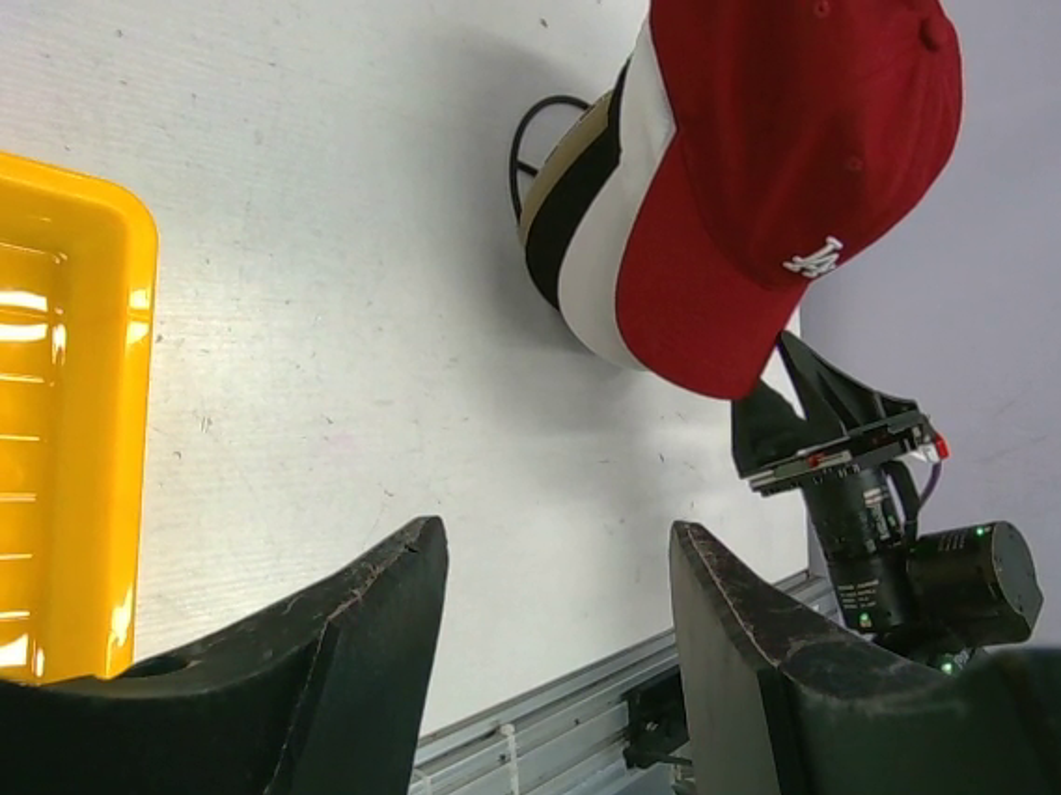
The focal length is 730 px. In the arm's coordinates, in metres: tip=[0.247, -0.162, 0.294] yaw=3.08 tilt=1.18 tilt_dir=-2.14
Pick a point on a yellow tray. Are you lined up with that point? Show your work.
Yellow tray: pixel (77, 234)
Where the gripper would land if lowered vertically: (112, 513)
Gap right in the picture ≈ -0.030 m
Gap up in the picture ≈ 0.109 m
Picture right, in the arm's axes = (cos(yaw), sin(yaw)) = (cos(3.08), sin(3.08)) = (-0.998, 0.062)
Picture up, in the arm's axes = (-sin(yaw), cos(yaw)) = (-0.062, -0.998)
Move = gap right · picture right + gap up · picture up = -0.030 · (-0.998, 0.062) + 0.109 · (-0.062, -0.998) = (0.023, -0.111) m
Target = tip + move = (0.247, -0.162) + (0.023, -0.111) = (0.270, -0.273) m
Length of the move = √(0.023² + (-0.111)²) = 0.113 m
Lined up (within 0.02 m)? 0.113 ≥ 0.02, so no
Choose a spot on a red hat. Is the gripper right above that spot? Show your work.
Red hat: pixel (785, 129)
Where the gripper would land if lowered vertically: (112, 513)
Gap right in the picture ≈ 0.212 m
Gap up in the picture ≈ 0.184 m
Picture right, in the arm's axes = (cos(yaw), sin(yaw)) = (cos(3.08), sin(3.08)) = (-0.998, 0.062)
Picture up, in the arm's axes = (-sin(yaw), cos(yaw)) = (-0.062, -0.998)
Move = gap right · picture right + gap up · picture up = 0.212 · (-0.998, 0.062) + 0.184 · (-0.062, -0.998) = (-0.223, -0.170) m
Target = tip + move = (0.247, -0.162) + (-0.223, -0.170) = (0.024, -0.332) m
Length of the move = √((-0.223)² + (-0.170)²) = 0.280 m
Lined up (within 0.02 m)? 0.280 ≥ 0.02, so no
